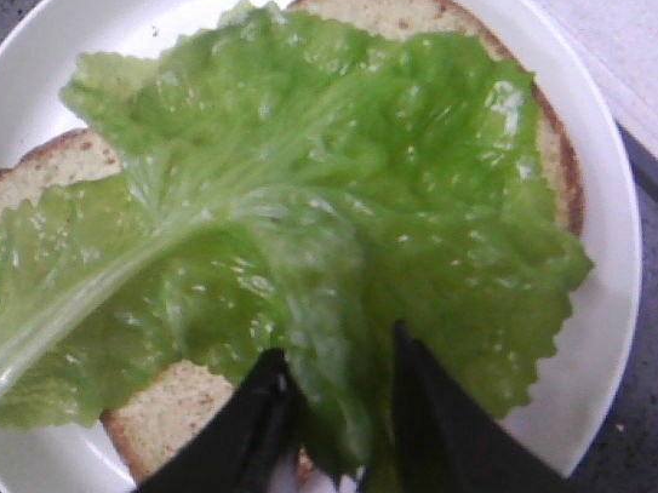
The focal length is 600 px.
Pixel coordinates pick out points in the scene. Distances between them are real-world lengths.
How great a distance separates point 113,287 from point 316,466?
58mm

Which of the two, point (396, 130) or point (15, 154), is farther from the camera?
point (15, 154)

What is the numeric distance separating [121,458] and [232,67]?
100mm

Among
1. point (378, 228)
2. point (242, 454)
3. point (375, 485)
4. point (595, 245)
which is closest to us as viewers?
point (242, 454)

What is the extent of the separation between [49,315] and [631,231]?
14.1 centimetres

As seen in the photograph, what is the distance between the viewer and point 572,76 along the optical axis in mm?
159

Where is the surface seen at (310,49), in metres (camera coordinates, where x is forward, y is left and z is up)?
(0.142, 0.004, 0.047)

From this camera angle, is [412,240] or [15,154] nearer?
[412,240]

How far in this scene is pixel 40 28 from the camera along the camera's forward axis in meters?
0.17

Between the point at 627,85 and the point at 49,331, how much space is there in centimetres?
16.6

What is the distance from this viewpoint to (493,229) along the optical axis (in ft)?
0.43

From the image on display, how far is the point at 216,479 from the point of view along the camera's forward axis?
73 millimetres

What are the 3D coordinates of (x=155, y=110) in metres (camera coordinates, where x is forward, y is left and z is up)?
(0.140, 0.041, 0.032)

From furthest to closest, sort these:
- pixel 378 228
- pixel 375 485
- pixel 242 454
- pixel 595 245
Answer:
pixel 595 245, pixel 378 228, pixel 375 485, pixel 242 454

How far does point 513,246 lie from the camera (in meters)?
0.13

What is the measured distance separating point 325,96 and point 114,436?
98 millimetres

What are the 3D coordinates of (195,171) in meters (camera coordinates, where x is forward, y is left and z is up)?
(0.133, 0.030, 0.017)

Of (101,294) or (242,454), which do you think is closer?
(242,454)

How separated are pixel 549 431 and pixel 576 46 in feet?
0.36

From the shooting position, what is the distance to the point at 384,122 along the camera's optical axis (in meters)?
0.14

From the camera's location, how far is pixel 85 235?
13.6 cm

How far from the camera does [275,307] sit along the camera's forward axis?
122 mm

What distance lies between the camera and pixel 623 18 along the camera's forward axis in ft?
0.58
